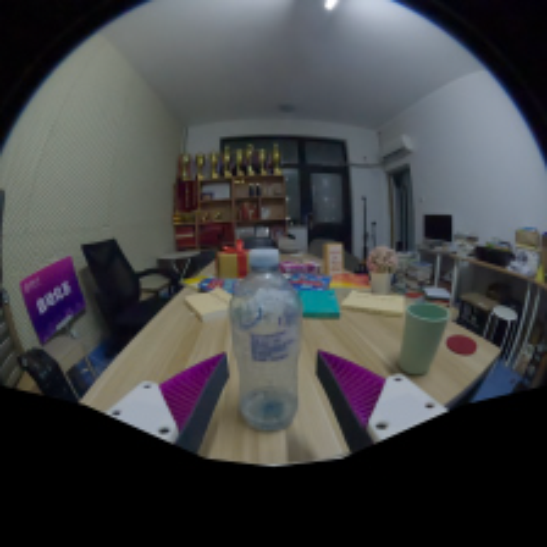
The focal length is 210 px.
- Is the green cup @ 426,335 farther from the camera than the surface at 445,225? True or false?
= false
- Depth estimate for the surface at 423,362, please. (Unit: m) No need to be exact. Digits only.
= 0.26
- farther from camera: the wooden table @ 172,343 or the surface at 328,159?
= surface at 328,159
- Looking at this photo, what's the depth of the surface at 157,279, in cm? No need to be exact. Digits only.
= 251
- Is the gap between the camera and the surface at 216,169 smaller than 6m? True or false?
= true
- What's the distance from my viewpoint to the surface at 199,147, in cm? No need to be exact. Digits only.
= 320
